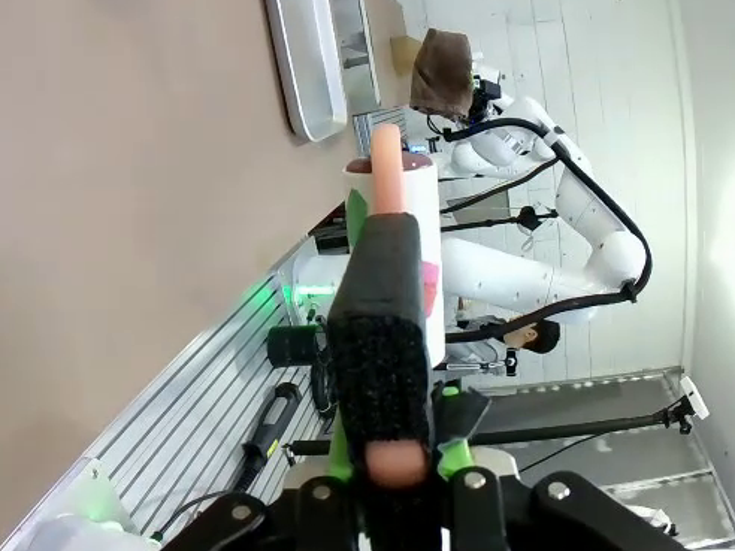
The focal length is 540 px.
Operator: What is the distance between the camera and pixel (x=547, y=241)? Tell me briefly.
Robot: Seen from the camera, pixel (x=547, y=241) lies at a depth of 398.5 cm.
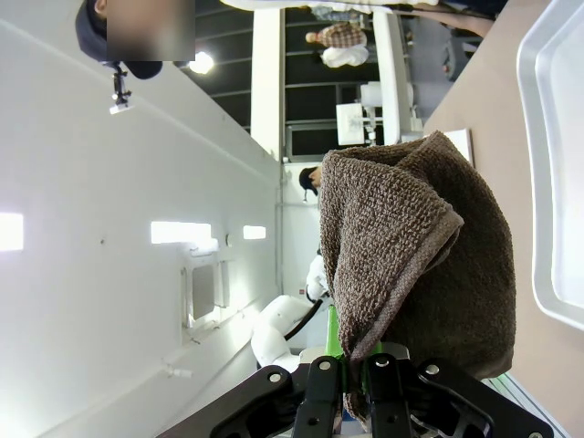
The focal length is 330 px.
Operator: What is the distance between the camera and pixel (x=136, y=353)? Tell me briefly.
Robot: Seen from the camera, pixel (x=136, y=353) lies at a depth of 216.1 cm.
